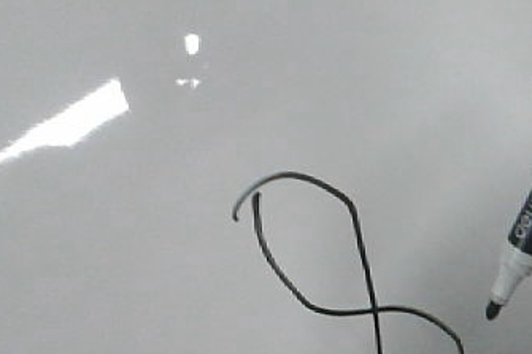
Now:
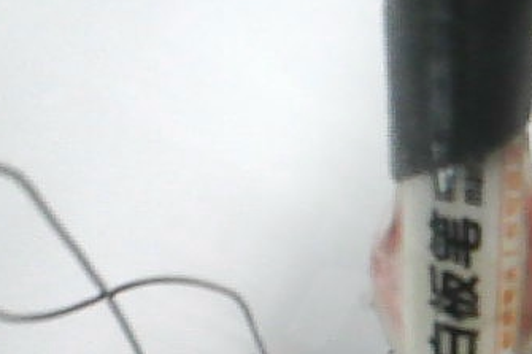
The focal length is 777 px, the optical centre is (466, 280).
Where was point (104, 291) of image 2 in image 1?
[374, 307]
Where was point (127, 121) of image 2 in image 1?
[426, 188]
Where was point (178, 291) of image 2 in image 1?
[421, 324]
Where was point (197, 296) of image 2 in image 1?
[432, 332]
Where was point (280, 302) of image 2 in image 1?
out of view
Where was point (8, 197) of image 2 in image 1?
[336, 220]
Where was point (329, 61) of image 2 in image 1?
out of view
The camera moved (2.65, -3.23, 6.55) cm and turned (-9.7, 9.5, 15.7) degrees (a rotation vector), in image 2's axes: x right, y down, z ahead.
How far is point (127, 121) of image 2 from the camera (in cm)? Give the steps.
Match in image 1: (426, 188)
Lens distortion: small
Without the rotation = (426, 188) rotated by (9.7, -9.5, -15.7) degrees = (248, 81)
Shift in x = 248 - 127 = 121 px
Pixels from centre = 248 - 466 = -218 px
Depth = (focal length × move right - pixels from centre × move ahead) / shift = (777 × 2.65 - (-218) × 6.55) / 121 = (2059.05 - (-1427.9)) / 121 = 3486.95 / 121 = 28.8 cm
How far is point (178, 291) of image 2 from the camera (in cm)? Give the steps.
Match in image 1: (421, 324)
Lens distortion: small
Without the rotation = (421, 324) rotated by (9.7, -9.5, -15.7) degrees = (286, 222)
Shift in x = 286 - 178 = 108 px
Pixels from centre = 286 - 466 = -180 px
Depth = (focal length × move right - pixels from centre × move ahead) / shift = (777 × 2.65 - (-180) × 6.55) / 108 = (2059.05 - (-1179)) / 108 = 3238.05 / 108 = 30.0 cm
